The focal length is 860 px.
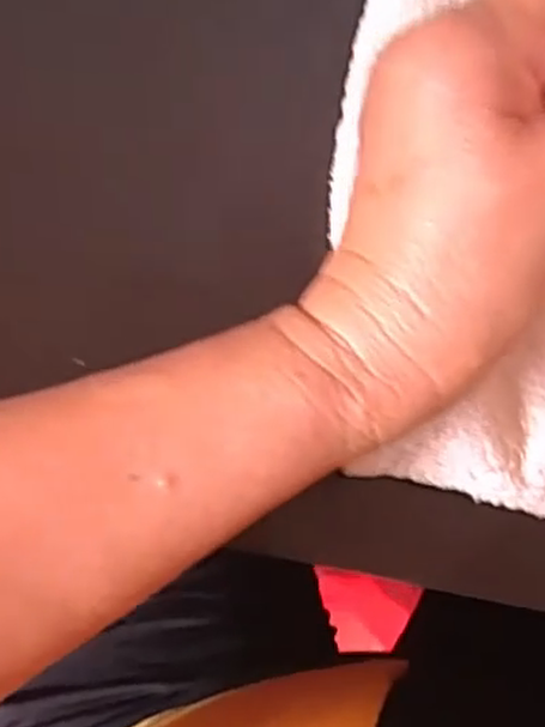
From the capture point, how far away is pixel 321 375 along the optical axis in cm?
21.4

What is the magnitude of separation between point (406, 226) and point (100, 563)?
0.366ft

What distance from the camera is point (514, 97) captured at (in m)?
0.208

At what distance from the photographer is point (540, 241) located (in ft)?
0.686

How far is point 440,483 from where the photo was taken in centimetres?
26.8

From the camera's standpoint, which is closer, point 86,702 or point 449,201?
point 449,201

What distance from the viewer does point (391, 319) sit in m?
0.214

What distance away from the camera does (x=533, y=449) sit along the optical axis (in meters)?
0.267

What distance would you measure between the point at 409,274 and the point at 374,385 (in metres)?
0.028

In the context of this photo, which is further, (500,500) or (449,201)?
(500,500)

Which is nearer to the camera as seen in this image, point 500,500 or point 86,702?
point 500,500

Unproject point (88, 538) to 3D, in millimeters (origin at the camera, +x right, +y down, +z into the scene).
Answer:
(-45, 43, 205)

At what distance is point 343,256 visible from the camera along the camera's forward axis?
0.228 m

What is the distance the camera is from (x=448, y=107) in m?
0.208

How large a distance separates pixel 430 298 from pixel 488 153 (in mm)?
35

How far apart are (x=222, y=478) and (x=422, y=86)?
0.105m

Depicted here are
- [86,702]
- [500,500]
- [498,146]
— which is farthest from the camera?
[86,702]

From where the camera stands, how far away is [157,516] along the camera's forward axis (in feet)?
0.688

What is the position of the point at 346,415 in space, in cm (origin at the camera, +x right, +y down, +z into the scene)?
(1.9, 1.3, 21.5)

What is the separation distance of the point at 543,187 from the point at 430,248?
0.028 metres

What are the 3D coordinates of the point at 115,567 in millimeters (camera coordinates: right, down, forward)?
(-39, 51, 209)

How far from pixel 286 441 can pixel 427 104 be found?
0.283 ft

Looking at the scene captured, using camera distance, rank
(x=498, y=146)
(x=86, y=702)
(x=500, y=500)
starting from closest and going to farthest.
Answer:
(x=498, y=146)
(x=500, y=500)
(x=86, y=702)
